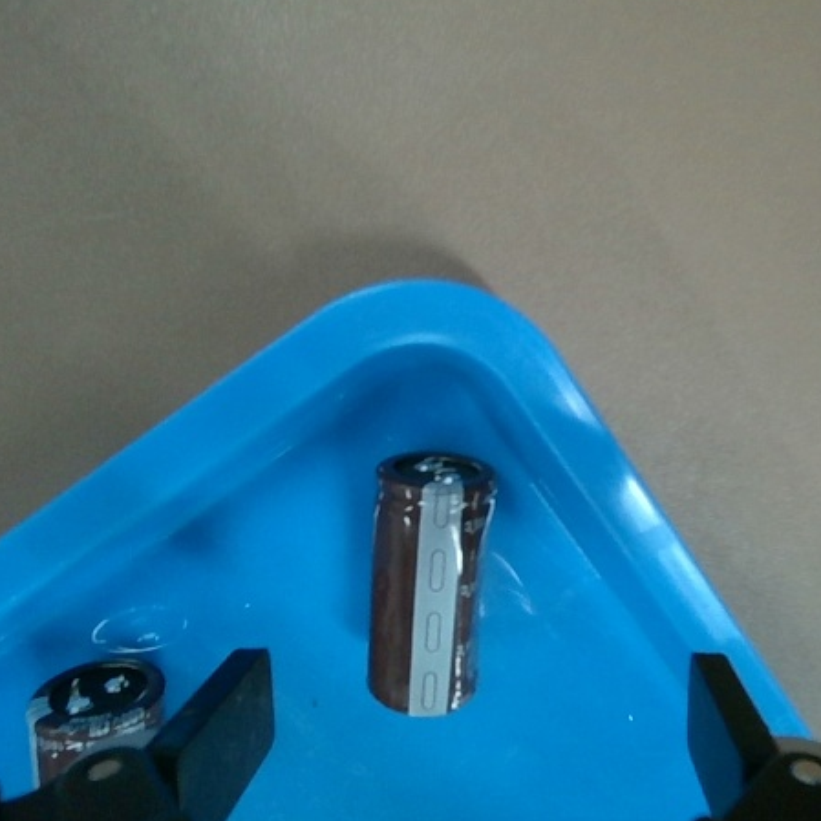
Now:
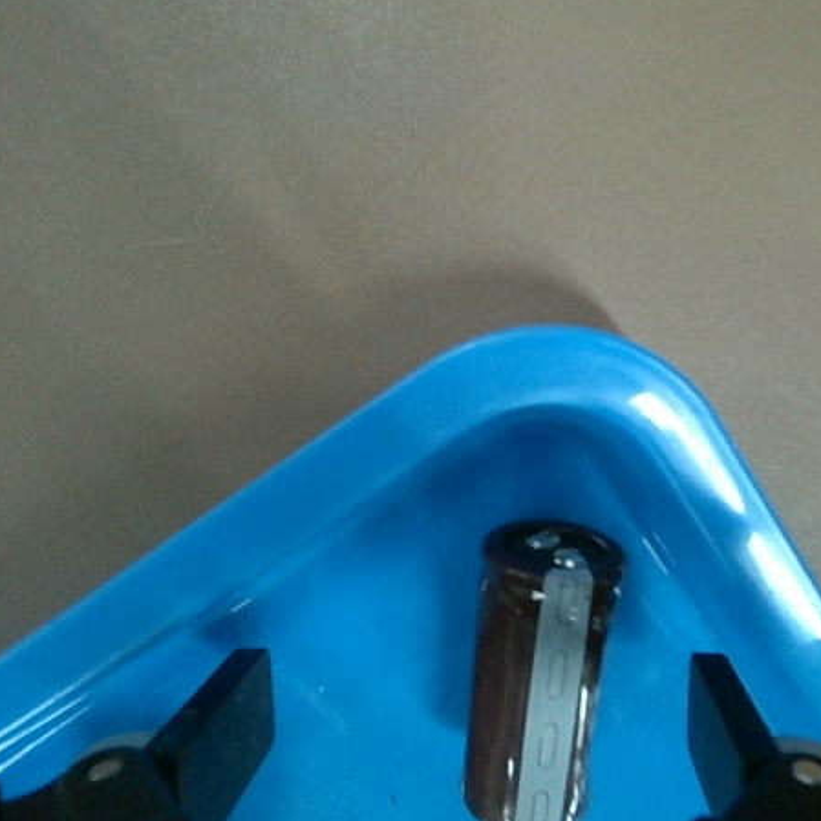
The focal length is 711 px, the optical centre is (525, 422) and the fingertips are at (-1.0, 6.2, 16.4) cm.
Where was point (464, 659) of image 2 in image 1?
[365, 571]
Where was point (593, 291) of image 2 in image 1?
[467, 257]
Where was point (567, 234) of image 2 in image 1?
[444, 210]
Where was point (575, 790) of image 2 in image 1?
[459, 670]
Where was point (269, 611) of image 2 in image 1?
[198, 533]
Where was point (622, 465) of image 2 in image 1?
[492, 401]
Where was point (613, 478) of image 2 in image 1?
[489, 414]
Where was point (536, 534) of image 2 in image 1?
[422, 461]
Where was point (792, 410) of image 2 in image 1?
[640, 356]
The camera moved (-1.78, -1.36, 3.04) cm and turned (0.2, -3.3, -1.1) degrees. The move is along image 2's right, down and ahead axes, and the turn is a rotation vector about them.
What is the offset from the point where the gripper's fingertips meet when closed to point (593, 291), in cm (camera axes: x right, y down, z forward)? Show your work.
Match in image 1: (467, 257)
Lens distortion: small
With the camera's turn undone = (467, 257) rotated by (-0.2, 3.3, 1.1) degrees = (511, 259)
Shift in x = 511 - 593 = -82 px
Pixels from centre = 511 - 525 = -14 px
Depth = (focal length · move right - pixels from centre · move ahead) / shift = (711 · (-1.78) - (-14) · 3.04) / (-82) = (-1265.58 - (-42.56)) / (-82) = -1223.02 / (-82) = 14.9 cm
Right of the camera = (x - centre x) · depth / focal length = (593 - 525) · 14.9 / 711 = 1.4 cm
Down from the camera = (y - centre y) · depth / focal length = (291 - 422) · 14.9 / 711 = -2.7 cm
Offset = (right, down, depth) - fingertips = (1.4, -2.7, 14.9) - (-1.0, 6.2, 16.4) = (2.4, -8.9, -1.5) cm
If I closed now, would that point be between the fingertips? no
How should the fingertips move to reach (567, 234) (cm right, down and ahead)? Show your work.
Match in image 1: (444, 210)
Lens distortion: small
With the camera's turn undone = (444, 210) rotated by (-0.2, 3.3, 1.1) degrees = (489, 213)
Shift in x = 489 - 567 = -78 px
Pixels from centre = 489 - 525 = -36 px
Depth = (focal length · move right - pixels from centre · move ahead) / shift = (711 · (-1.78) - (-36) · 3.04) / (-78) = (-1265.58 - (-109.44)) / (-78) = -1156.14 / (-78) = 14.8 cm
Right of the camera = (x - centre x) · depth / focal length = (567 - 525) · 14.8 / 711 = 0.9 cm
Down from the camera = (y - centre y) · depth / focal length = (234 - 422) · 14.8 / 711 = -3.9 cm
Offset = (right, down, depth) - fingertips = (0.9, -3.9, 14.8) - (-1.0, 6.2, 16.4) = (1.9, -10.1, -1.6) cm
If I closed now, would that point be between the fingertips? no
